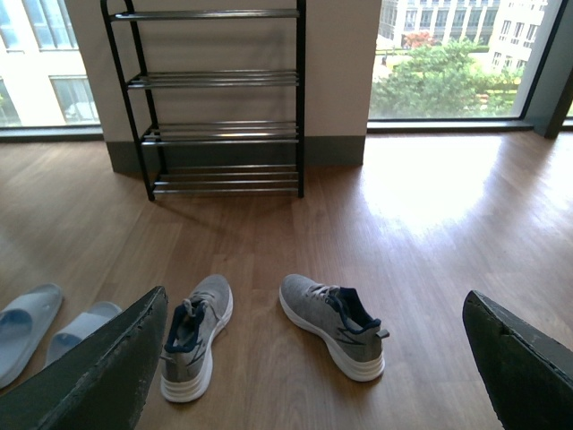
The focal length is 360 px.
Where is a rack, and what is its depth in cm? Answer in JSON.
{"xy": [159, 138], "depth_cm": 127.9}
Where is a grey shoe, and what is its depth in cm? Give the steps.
Position in the image: (331, 313)
Edge pixels: (292, 274), (384, 366)
Size in pixels = sqrt((384 - 292)**2 + (366 - 274)**2) = 130 px
True size ~ 25.1 cm
Distance from the camera = focal length * true size / size in pixels = 360 * 25.1 / 130 = 69.5 cm
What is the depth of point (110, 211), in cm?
108.6
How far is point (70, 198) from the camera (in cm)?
116.2
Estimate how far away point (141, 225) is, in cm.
101.9
